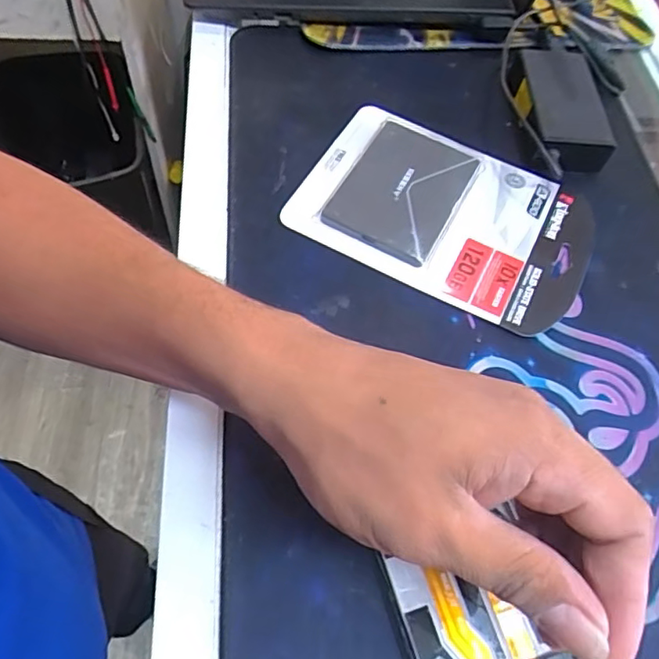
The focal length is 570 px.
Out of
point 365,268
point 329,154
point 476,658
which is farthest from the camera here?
point 329,154

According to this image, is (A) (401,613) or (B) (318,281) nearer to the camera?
(A) (401,613)

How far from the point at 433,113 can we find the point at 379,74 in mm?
54

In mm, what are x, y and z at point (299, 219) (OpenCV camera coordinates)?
(-19, -68, 351)

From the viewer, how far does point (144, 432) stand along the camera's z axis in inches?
54.13

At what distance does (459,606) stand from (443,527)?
99 millimetres

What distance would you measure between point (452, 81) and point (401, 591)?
0.36m

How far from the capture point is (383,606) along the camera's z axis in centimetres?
24.6

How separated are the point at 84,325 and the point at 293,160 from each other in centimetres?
18.5

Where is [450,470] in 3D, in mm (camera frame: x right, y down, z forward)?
(37, 43, 171)

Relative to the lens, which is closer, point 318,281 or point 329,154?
point 318,281

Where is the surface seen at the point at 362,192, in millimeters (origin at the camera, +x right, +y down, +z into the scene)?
(21, -87, 358)

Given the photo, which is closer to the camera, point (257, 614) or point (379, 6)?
point (257, 614)

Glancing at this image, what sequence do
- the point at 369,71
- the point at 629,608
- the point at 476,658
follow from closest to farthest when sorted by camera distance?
the point at 629,608 < the point at 476,658 < the point at 369,71

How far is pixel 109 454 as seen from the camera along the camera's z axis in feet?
4.41

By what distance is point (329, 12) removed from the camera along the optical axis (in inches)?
17.07

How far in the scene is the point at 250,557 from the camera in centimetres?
25.6

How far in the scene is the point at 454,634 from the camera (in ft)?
0.80

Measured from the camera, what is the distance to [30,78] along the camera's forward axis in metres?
1.11

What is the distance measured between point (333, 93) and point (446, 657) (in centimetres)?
35.6

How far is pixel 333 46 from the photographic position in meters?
0.43

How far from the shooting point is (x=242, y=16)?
0.43 m

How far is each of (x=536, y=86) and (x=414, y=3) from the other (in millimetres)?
123
